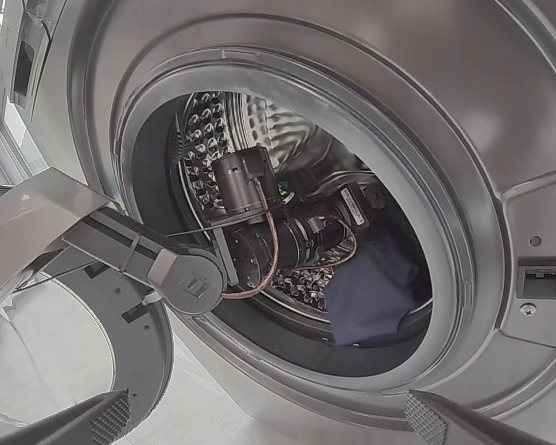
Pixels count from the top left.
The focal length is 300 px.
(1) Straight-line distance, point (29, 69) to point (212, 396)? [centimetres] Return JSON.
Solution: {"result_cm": 78.3}
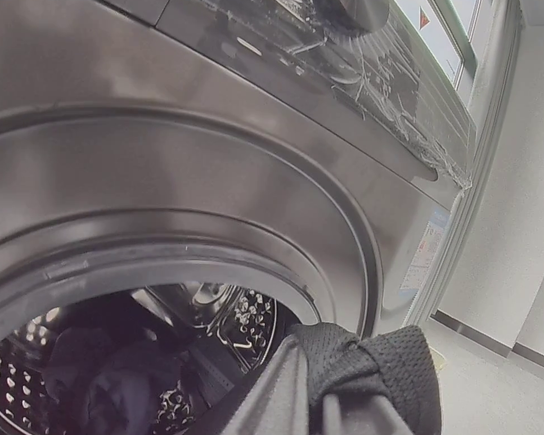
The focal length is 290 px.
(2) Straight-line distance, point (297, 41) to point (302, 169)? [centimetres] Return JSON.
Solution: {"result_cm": 7.5}
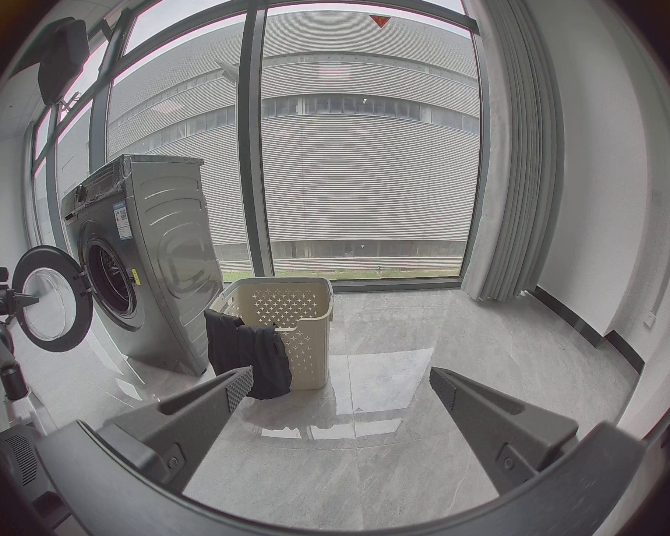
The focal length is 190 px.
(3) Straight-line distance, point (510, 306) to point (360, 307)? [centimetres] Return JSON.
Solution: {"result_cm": 108.2}
